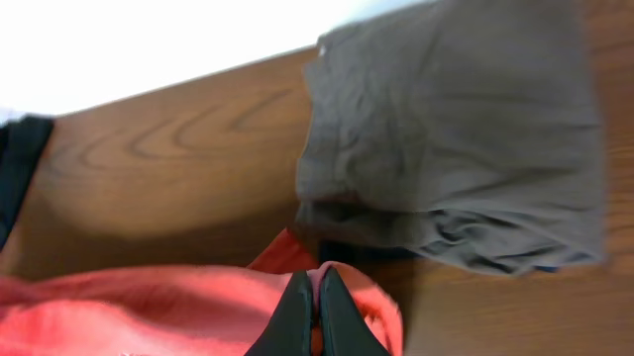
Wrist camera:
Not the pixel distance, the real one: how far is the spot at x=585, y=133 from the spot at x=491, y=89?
about 8.2 cm
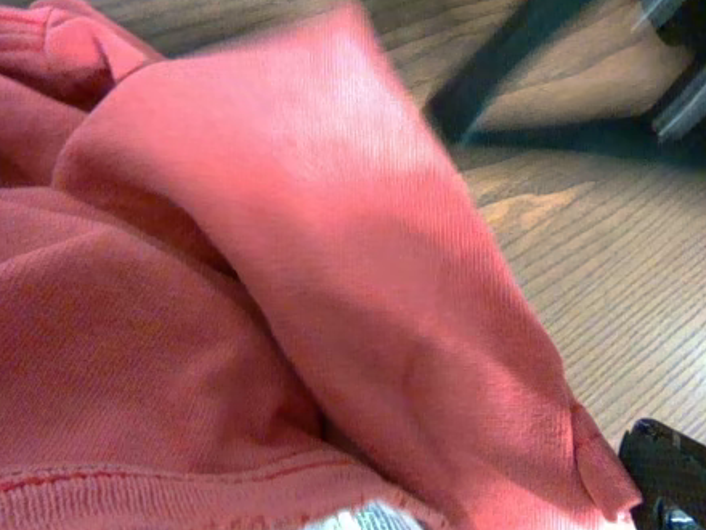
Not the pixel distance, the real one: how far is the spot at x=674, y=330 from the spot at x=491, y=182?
about 11.1 cm
